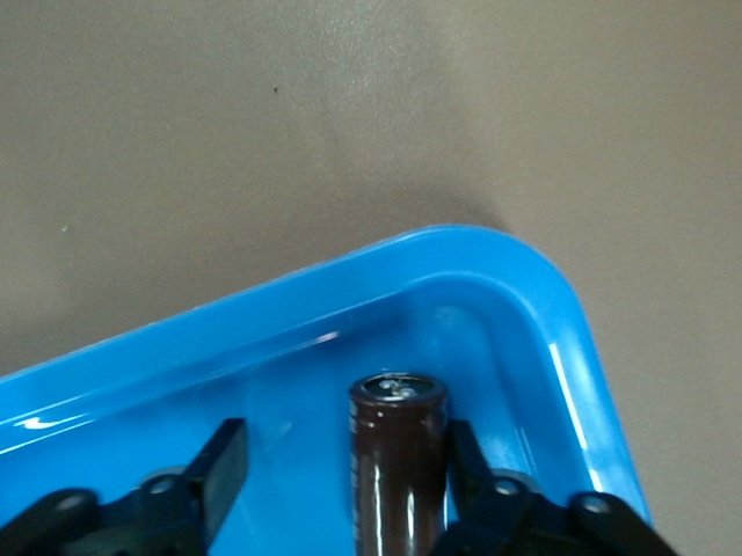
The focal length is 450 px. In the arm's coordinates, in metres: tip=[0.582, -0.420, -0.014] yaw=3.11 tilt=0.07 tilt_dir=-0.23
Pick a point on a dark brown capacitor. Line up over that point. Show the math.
Dark brown capacitor: pixel (398, 408)
Where the gripper would land: (346, 452)
Error right in the image ≈ 0.020 m
Error up in the image ≈ 0.032 m
Image right, in the arm's axes = (cos(yaw), sin(yaw)) = (cos(3.11), sin(3.11)) = (-1.000, 0.032)
Image up, in the arm's axes = (-sin(yaw), cos(yaw)) = (-0.032, -1.000)
Move = error right × image right + error up × image up = 0.020 × (-1.000, 0.032) + 0.032 × (-0.032, -1.000) = (-0.021, -0.031) m
New position = tip + move = (0.582, -0.420) + (-0.021, -0.031) = (0.561, -0.451) m
Length of the move = √((-0.021)² + (-0.031)²) = 0.037 m
Already lined up (within 0.02 m)? 0.037 ≥ 0.02, so no
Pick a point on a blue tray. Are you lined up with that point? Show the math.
Blue tray: pixel (457, 304)
Where the gripper would land: (346, 452)
Error right in the image ≈ 0.038 m
Error up in the image ≈ 0.056 m
Image right, in the arm's axes = (cos(yaw), sin(yaw)) = (cos(3.11), sin(3.11)) = (-1.000, 0.032)
Image up, in the arm's axes = (-sin(yaw), cos(yaw)) = (-0.032, -1.000)
Move = error right × image right + error up × image up = 0.038 × (-1.000, 0.032) + 0.056 × (-0.032, -1.000) = (-0.040, -0.055) m
New position = tip + move = (0.582, -0.420) + (-0.040, -0.055) = (0.542, -0.475) m
Length of the move = √((-0.040)² + (-0.055)²) = 0.068 m
Lined up (within 0.02 m)? 0.068 ≥ 0.02, so no
